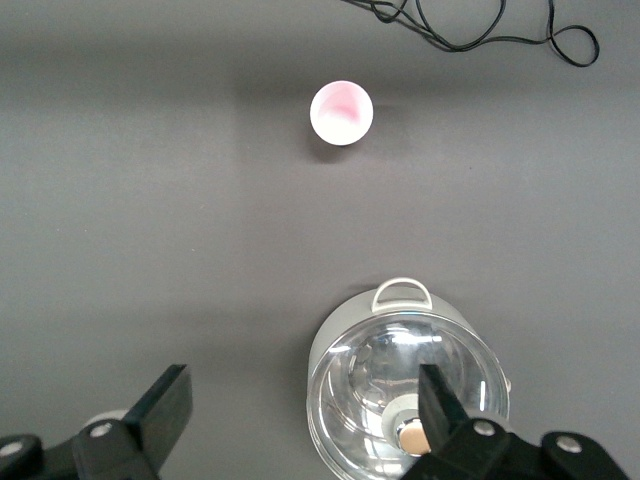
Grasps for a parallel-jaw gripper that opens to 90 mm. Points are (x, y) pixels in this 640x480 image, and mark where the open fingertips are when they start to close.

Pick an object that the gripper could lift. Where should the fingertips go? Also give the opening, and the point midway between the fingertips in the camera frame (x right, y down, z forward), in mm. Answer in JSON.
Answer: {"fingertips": [[307, 116], [374, 125]], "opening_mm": 90, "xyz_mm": [24, -161, 518]}

